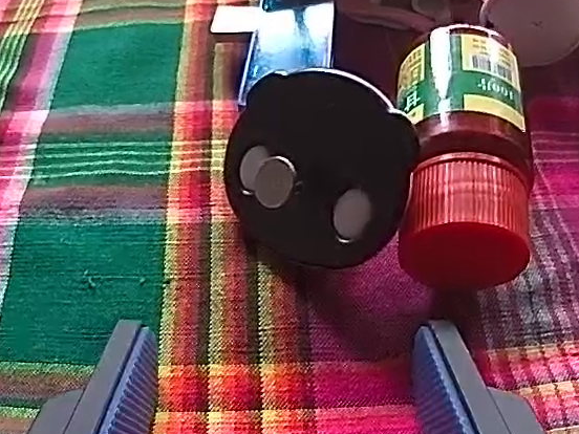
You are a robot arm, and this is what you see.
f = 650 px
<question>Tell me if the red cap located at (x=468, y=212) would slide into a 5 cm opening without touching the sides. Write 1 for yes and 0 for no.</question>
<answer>1</answer>
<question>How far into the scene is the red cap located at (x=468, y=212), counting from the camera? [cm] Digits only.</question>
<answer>11.7</answer>
